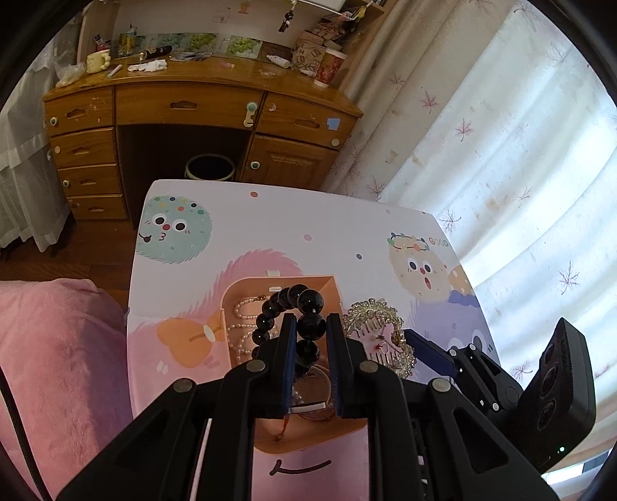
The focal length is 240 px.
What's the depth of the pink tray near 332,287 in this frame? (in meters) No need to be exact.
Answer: Approximately 0.28m.
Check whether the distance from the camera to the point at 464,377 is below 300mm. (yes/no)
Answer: Yes.
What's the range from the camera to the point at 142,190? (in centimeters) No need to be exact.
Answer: Roughly 85cm from the viewpoint.
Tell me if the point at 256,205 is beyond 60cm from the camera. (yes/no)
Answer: No.
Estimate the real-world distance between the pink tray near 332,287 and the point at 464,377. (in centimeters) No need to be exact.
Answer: Just about 18cm.
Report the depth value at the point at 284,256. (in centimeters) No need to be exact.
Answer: I'd estimate 33cm.
